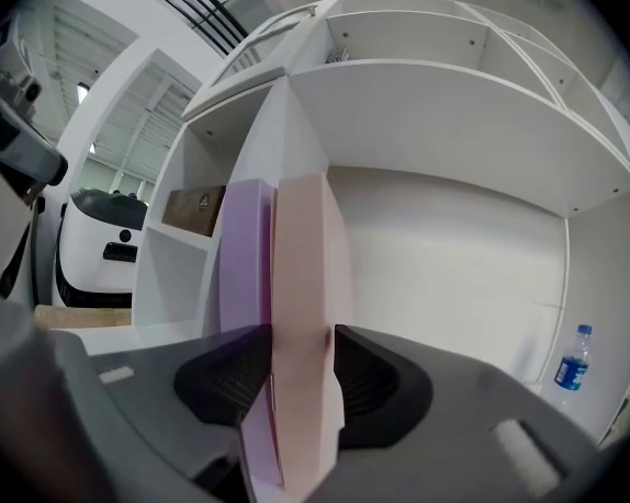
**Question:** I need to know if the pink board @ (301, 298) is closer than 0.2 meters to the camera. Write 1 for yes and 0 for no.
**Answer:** 1

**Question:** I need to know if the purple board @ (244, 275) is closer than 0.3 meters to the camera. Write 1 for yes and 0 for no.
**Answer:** 1

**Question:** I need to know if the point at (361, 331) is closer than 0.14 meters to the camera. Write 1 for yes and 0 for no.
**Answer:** 1

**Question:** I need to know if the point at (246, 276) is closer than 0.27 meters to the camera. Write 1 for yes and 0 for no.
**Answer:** 1

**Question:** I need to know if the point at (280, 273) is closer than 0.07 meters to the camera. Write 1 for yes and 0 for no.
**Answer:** 0

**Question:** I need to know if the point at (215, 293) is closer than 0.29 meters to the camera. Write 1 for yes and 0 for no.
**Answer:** 1

